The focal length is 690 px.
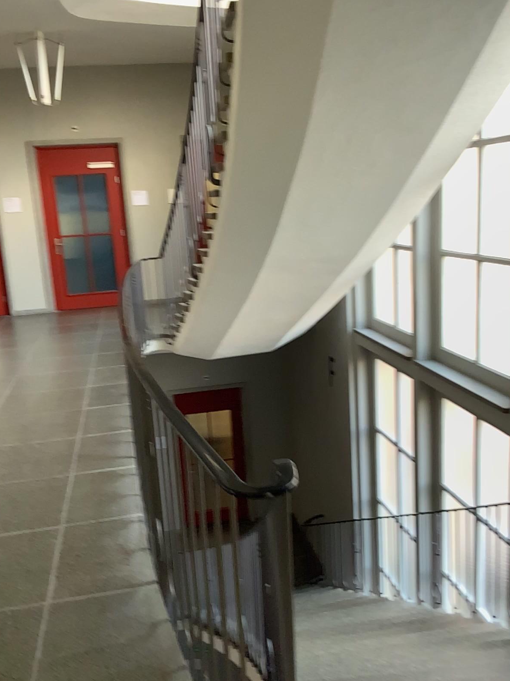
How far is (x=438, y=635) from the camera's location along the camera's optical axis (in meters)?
4.21

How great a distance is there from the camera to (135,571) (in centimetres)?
289

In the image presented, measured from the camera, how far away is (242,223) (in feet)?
15.5

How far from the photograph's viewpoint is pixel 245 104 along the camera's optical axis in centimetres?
375

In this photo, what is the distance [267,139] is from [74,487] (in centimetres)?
222

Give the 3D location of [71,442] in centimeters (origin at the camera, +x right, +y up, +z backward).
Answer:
(-121, -67, -452)

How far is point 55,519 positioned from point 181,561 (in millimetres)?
1589

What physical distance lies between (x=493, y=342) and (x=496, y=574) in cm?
160

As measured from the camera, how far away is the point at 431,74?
3.43 metres

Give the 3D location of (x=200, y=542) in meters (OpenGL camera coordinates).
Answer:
(-0.15, -0.55, -1.88)

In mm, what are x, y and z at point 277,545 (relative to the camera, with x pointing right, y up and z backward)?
(53, -487, -1629)

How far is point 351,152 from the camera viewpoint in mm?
4007

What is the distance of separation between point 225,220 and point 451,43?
1.97 m

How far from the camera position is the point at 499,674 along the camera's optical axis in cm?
297

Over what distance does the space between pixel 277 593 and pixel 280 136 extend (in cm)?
281

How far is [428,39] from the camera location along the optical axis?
3161mm

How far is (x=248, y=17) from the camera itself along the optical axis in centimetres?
314
